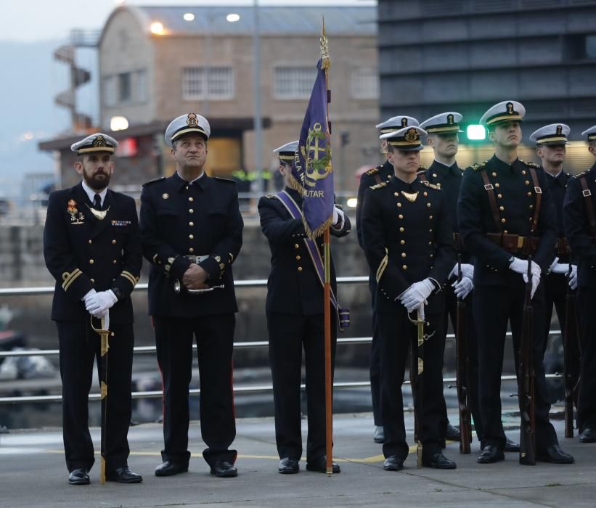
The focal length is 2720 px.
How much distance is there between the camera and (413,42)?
73740 mm

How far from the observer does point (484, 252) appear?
52.6 ft

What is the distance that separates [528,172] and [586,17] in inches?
2030

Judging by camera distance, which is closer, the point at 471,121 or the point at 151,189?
the point at 151,189

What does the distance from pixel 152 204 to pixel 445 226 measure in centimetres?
173

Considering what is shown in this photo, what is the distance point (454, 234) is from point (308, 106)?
181cm

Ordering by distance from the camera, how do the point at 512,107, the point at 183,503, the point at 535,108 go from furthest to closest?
the point at 535,108, the point at 512,107, the point at 183,503

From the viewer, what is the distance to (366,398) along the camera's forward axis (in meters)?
52.1

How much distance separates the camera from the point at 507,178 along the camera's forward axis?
53.4 feet

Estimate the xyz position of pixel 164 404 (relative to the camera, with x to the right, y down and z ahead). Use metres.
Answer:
(-0.79, 0.89, 16.08)

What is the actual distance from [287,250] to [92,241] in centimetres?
125

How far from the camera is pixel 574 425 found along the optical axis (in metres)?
19.3

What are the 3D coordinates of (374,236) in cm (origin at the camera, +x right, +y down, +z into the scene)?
(45, -10, 1578)

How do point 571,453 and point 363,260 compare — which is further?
point 363,260

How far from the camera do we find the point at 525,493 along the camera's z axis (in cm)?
1391

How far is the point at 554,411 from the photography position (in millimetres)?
20838

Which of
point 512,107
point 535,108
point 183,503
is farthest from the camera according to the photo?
point 535,108

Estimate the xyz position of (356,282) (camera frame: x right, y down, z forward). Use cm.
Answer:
(48, 24, 2261)

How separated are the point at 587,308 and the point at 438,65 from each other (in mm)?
55587

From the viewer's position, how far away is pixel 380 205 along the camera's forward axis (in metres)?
15.9

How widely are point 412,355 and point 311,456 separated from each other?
2.76ft

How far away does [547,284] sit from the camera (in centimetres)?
1904
